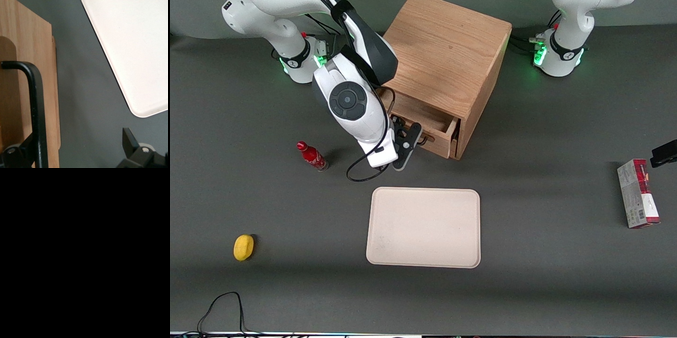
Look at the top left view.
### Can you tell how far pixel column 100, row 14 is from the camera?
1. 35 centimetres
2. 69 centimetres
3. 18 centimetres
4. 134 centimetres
1

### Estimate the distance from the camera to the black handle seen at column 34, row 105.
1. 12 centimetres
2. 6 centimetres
1

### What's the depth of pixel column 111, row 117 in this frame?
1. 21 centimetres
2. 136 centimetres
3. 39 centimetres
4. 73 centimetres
3

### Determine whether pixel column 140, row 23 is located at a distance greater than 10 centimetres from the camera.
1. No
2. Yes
2

